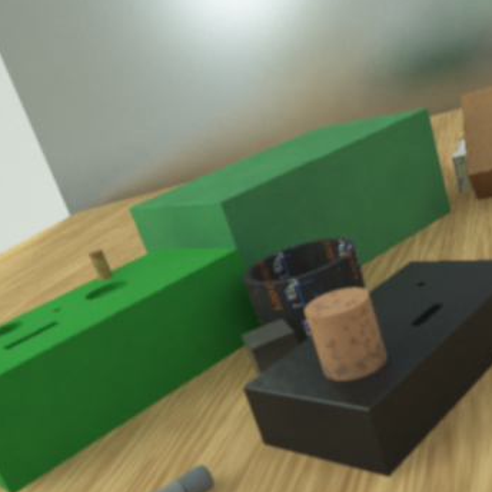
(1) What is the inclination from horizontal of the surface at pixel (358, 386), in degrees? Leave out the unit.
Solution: 0
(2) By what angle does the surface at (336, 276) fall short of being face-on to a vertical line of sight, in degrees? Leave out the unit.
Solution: 89
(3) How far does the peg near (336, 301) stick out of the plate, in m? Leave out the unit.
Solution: 0.03
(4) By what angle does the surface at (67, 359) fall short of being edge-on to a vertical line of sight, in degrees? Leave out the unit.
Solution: 0
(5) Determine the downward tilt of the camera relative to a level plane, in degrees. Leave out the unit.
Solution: 13
